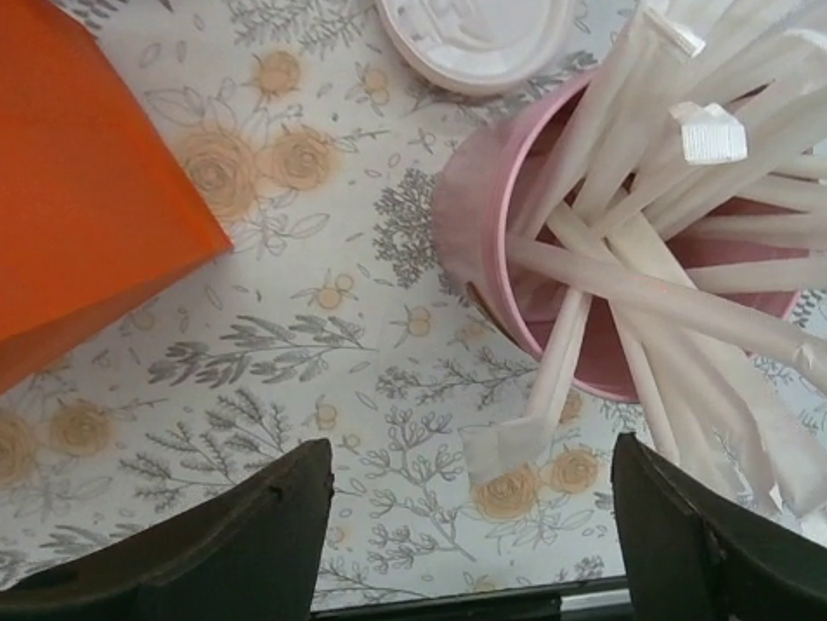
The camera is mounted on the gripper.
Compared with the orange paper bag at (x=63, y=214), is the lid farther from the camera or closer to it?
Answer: Farther
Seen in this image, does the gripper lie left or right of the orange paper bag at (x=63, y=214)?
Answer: Right
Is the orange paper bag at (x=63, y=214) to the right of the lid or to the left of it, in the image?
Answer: Left
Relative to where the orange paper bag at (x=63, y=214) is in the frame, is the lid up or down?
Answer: Up
